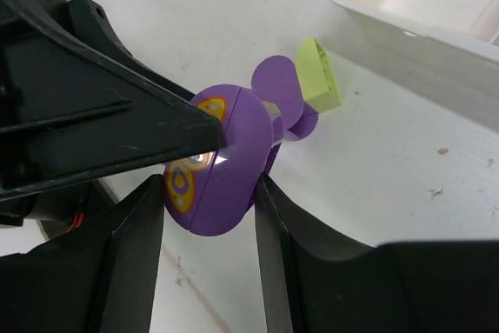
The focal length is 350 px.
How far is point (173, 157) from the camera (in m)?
0.125
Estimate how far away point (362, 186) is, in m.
0.239
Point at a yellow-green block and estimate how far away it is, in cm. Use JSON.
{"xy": [318, 85], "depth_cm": 24.2}
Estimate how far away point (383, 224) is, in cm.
22.5
